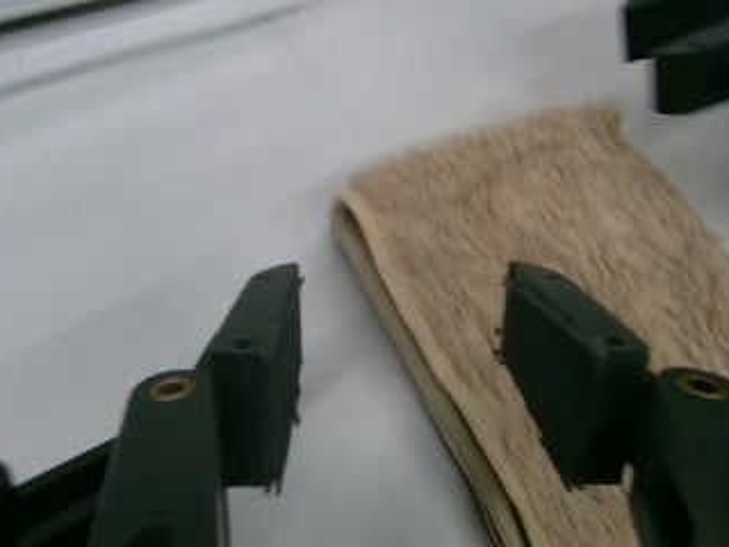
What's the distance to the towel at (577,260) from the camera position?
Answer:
Approx. 0.169 meters.
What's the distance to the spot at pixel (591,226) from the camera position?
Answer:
Approx. 0.177 meters.
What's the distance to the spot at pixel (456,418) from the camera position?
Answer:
Approx. 0.134 meters.
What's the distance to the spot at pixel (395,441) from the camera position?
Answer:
Approx. 0.135 meters.
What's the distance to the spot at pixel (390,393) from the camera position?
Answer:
Approx. 0.141 meters.
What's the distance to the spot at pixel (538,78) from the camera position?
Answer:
Approx. 0.221 meters.
